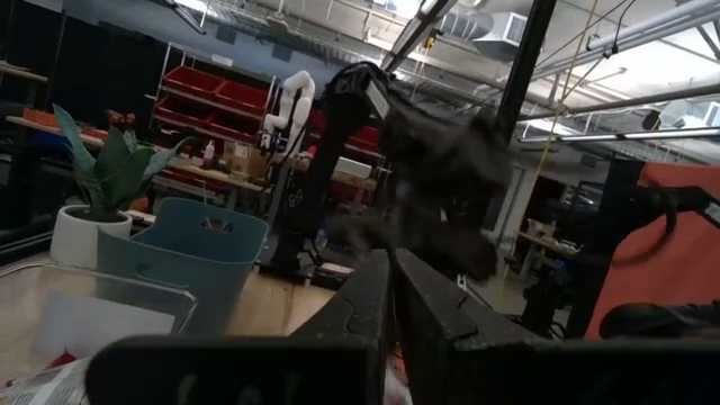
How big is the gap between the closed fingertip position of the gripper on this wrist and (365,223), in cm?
20.1

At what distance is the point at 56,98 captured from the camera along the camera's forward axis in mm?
3526

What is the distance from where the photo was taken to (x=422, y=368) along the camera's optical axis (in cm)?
7.7

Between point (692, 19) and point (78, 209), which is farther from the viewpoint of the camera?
point (692, 19)

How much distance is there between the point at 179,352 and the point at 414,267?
64mm

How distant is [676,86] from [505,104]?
12.935ft

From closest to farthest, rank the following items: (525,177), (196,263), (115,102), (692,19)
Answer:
(196,263) < (692,19) < (115,102) < (525,177)

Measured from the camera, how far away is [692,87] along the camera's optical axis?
3.349m

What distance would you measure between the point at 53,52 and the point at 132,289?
4.539 metres

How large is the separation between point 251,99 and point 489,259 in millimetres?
3673

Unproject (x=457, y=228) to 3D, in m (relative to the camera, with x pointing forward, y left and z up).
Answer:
(0.322, -0.084, -0.020)

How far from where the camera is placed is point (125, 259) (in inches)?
14.87

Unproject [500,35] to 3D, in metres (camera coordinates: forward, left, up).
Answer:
(3.458, -1.316, 1.628)

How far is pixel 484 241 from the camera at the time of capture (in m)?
0.317

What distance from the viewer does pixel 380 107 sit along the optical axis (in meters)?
0.470

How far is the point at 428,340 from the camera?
0.236ft

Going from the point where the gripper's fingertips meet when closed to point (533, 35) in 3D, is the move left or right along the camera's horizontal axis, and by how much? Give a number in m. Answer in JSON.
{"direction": "right", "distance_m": 0.335}

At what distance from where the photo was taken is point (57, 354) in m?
0.328

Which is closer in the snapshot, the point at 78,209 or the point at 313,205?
the point at 78,209

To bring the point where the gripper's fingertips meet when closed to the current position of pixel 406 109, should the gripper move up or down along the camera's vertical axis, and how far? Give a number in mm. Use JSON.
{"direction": "up", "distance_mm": 124}

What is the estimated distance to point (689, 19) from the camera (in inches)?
97.72

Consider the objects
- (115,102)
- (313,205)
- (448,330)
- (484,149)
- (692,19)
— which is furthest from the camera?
(115,102)

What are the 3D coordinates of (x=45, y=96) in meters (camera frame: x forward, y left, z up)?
(3.503, 3.078, 1.065)

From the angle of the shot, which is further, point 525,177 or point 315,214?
point 525,177

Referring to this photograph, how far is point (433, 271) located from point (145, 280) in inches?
15.51

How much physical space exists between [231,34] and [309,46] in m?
1.033

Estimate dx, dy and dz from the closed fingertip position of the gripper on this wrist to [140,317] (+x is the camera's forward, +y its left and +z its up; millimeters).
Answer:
(238, 224, -89)
